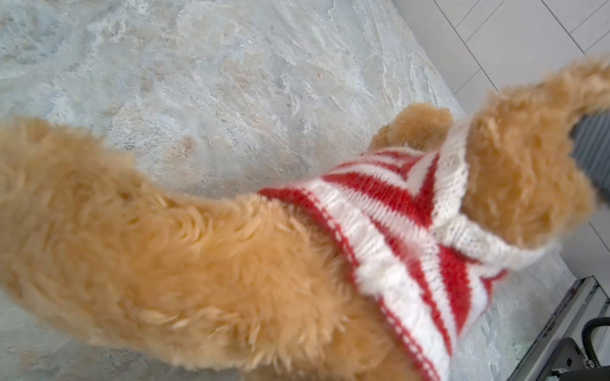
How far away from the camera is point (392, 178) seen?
124 millimetres

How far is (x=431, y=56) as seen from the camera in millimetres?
737

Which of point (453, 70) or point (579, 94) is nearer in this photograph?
point (579, 94)

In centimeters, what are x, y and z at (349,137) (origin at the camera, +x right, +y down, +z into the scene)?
(5.5, -5.8, 40.3)

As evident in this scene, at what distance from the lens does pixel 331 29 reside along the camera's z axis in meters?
0.52

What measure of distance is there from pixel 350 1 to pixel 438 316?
618 mm

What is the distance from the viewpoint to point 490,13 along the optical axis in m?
0.64

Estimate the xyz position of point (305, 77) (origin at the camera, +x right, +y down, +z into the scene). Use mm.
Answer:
(1, -130, 423)

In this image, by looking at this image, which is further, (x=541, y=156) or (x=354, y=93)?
(x=354, y=93)

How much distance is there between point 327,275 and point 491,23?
70.9 cm

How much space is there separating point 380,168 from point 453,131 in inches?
1.15

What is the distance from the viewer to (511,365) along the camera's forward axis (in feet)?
1.12

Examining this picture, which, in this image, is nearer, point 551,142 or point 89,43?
point 551,142

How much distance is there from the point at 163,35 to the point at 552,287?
1.976ft

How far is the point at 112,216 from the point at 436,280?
0.335 ft

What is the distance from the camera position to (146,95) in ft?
0.95

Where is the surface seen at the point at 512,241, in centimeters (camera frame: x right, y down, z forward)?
(6.7, 1.6, 10.1)

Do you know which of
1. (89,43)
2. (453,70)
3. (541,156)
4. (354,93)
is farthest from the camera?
(453,70)

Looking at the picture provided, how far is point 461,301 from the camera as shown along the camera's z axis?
0.11 meters

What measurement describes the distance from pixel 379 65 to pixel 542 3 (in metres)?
0.30

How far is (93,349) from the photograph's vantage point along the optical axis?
17.7 cm

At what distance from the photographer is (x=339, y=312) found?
0.335 feet

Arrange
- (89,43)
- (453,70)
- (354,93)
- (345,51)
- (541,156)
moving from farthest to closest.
(453,70), (345,51), (354,93), (89,43), (541,156)
